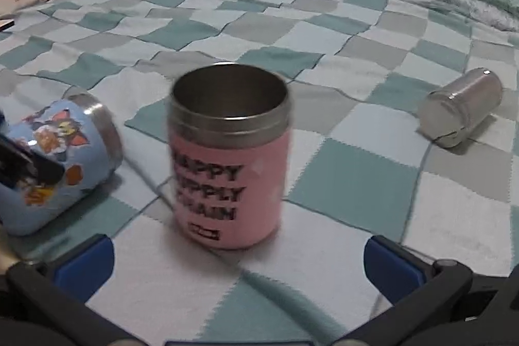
Suppose a radar at the camera lens pinged once. Would the echo off the pink cup @ (229, 157) arrive before the echo off the bare steel cup @ (461, 108)? Answer: Yes.
If one person said the bare steel cup @ (461, 108) is left of the pink cup @ (229, 157) and another said the pink cup @ (229, 157) is left of the bare steel cup @ (461, 108), which claim would be right, the second claim or the first claim? Answer: The second claim.
Which side edge of the image is the pink cup @ (229, 157) not nearer to than the bare steel cup @ (461, 108), left or right? Answer: Right.
